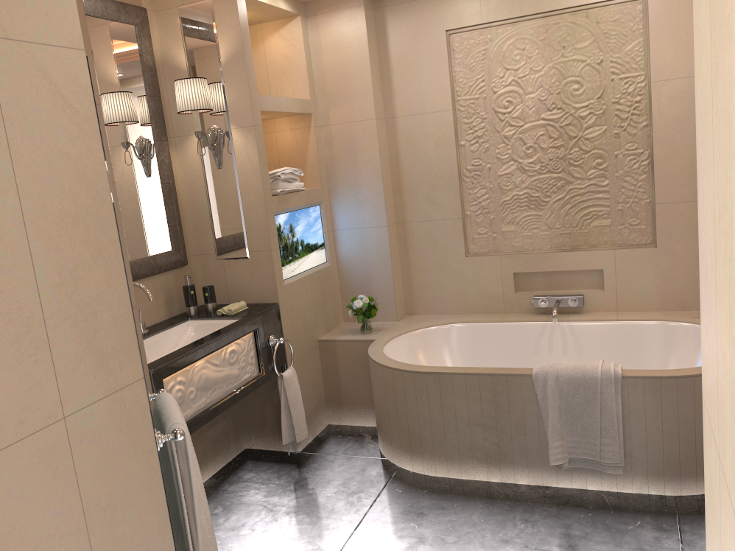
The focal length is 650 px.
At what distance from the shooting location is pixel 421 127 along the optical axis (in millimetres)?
3918

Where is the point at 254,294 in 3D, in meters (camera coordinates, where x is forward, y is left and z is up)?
(3.52, 0.61, -0.10)

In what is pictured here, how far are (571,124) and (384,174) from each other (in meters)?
1.10

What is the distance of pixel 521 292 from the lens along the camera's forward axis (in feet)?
12.8

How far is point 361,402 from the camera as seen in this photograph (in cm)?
385

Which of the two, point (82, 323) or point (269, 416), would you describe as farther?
point (269, 416)

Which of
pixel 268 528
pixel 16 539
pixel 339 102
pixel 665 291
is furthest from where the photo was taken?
pixel 339 102

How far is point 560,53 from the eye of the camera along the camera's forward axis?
3578 mm

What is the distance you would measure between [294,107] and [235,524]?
222 cm

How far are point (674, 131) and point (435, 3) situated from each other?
1.50 metres

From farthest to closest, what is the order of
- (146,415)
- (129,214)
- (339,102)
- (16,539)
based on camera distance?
(339,102) > (129,214) > (146,415) > (16,539)

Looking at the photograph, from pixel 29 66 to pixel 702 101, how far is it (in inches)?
40.3

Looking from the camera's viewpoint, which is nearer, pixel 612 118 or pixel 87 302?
pixel 87 302

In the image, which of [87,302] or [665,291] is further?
[665,291]

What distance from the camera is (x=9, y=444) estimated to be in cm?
103

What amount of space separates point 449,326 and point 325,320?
0.75m

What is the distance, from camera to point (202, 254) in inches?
141

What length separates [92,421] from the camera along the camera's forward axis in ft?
3.89

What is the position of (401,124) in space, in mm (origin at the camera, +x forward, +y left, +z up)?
(3961, -208, 913)

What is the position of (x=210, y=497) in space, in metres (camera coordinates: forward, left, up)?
(3.22, 0.77, -1.09)

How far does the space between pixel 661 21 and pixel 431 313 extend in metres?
2.05

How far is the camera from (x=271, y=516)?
298 cm

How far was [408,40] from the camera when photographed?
3845mm
